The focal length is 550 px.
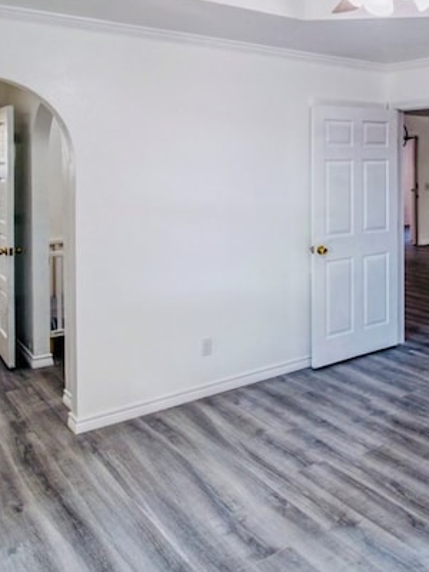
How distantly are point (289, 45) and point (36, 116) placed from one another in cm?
214

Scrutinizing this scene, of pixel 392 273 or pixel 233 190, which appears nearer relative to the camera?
pixel 233 190

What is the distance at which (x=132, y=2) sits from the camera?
2.82 m

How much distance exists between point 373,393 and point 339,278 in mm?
921

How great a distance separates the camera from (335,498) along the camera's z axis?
9.83 feet

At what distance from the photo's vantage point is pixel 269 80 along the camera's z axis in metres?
3.99

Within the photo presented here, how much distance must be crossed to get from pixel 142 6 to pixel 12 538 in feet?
8.59

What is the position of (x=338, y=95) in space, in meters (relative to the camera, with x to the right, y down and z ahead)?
(1.03, -1.59, 4.35)

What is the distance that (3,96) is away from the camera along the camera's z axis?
18.1ft

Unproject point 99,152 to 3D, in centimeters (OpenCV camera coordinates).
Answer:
(-71, -85, 353)

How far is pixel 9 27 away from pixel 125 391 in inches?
92.1

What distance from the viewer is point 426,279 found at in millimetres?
7605

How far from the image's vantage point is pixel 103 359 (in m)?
3.82

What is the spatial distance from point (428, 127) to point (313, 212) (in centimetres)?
707

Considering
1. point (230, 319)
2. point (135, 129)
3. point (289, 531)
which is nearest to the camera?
point (289, 531)

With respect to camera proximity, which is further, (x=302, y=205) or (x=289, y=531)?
(x=302, y=205)

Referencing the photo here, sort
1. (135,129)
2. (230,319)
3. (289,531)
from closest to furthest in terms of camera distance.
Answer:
(289,531), (135,129), (230,319)

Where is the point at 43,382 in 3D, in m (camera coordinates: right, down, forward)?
(-1.23, 0.65, 4.67)

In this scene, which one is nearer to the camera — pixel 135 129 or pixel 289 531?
pixel 289 531

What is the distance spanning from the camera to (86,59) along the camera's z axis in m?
3.37

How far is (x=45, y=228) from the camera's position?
15.8ft

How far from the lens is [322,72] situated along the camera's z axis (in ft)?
13.8

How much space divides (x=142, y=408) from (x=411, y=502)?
5.95 ft
